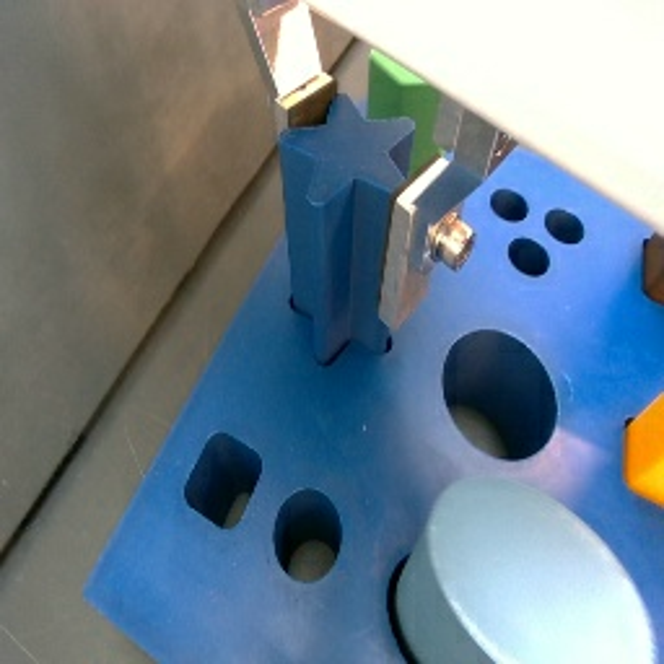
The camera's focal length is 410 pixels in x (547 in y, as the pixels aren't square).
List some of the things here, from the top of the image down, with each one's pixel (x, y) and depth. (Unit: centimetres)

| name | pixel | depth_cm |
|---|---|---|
| green block | [392, 89] | 17.2 |
| orange block | [644, 437] | 14.0 |
| blue board with holes | [281, 507] | 14.4 |
| light blue cylinder | [499, 571] | 8.7 |

